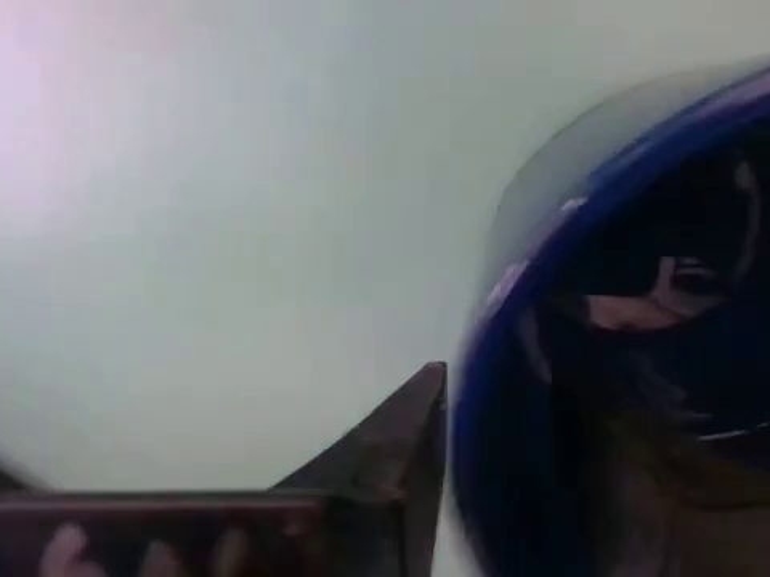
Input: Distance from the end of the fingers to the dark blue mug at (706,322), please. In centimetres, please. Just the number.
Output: 8
